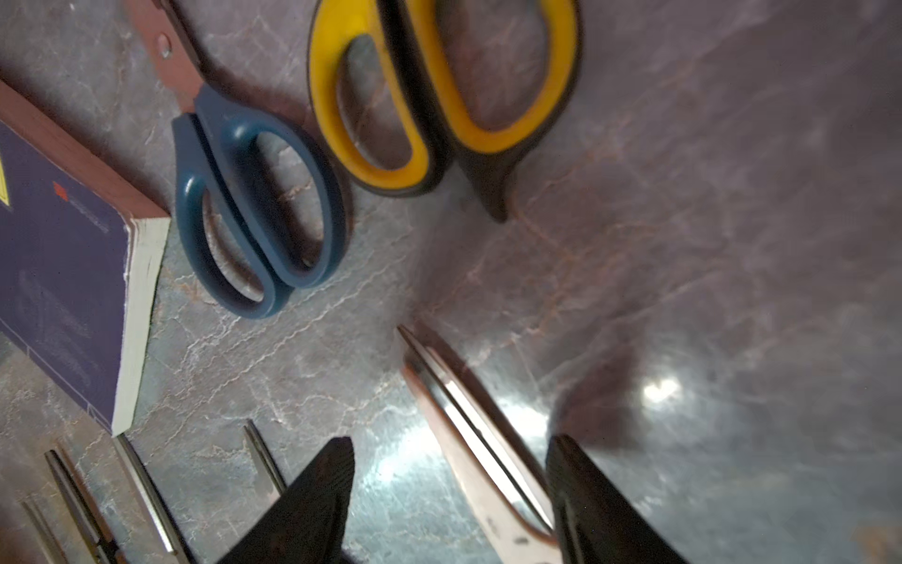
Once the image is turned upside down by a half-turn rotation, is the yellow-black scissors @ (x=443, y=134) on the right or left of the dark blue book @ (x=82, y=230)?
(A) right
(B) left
(B) left

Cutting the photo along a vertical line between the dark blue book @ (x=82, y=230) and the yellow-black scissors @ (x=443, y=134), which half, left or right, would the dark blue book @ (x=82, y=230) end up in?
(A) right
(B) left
(B) left

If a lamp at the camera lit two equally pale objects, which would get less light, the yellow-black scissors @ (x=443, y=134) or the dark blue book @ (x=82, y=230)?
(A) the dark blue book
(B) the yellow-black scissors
(A) the dark blue book

